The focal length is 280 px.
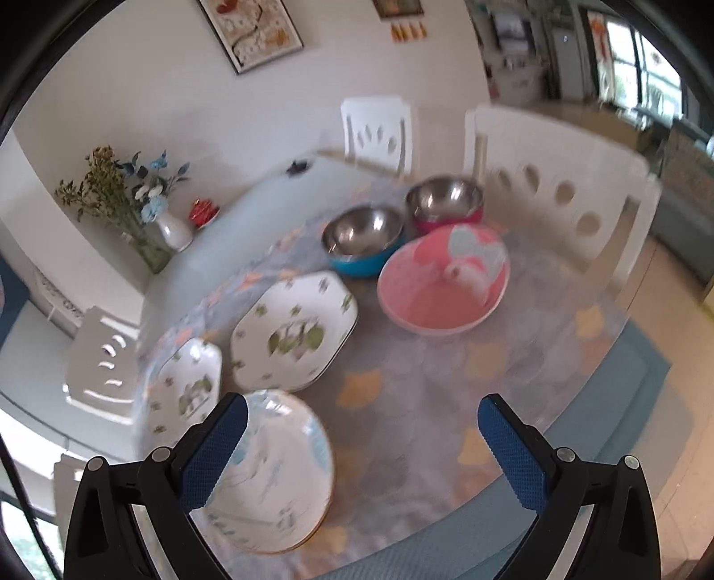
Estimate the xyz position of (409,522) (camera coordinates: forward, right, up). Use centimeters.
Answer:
(20.5, 4.8, -19.5)

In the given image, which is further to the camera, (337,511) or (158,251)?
(158,251)

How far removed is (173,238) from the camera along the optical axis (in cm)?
74.7

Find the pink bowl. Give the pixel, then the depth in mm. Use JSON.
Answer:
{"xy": [442, 286], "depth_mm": 340}

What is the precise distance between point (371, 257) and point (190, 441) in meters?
0.303

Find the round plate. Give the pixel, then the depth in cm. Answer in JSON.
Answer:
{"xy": [272, 473], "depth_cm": 27.5}

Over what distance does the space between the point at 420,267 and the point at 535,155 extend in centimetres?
28.4

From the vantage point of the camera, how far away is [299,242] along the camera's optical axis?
526mm

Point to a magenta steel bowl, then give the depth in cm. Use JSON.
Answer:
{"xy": [446, 201], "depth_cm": 38.6}

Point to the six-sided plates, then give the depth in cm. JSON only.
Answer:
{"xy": [188, 388], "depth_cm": 39.1}

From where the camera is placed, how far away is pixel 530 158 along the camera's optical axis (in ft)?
1.069

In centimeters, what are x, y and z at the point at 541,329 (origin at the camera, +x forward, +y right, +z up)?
(26.6, 20.9, -1.4)

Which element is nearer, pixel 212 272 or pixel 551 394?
pixel 551 394

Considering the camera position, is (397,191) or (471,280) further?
(397,191)

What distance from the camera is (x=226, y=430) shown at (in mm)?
88

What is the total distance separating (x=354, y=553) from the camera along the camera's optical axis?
0.652ft

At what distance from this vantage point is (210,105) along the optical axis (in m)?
0.610

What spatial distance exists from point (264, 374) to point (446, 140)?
134.7 centimetres

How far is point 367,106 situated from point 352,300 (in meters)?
0.623

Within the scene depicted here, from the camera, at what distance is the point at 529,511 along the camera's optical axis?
0.171 meters

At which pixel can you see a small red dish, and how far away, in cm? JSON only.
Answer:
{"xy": [203, 210], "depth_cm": 76.9}

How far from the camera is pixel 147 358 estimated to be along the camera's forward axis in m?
0.511

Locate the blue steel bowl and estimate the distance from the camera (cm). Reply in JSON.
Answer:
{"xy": [364, 237], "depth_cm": 40.0}
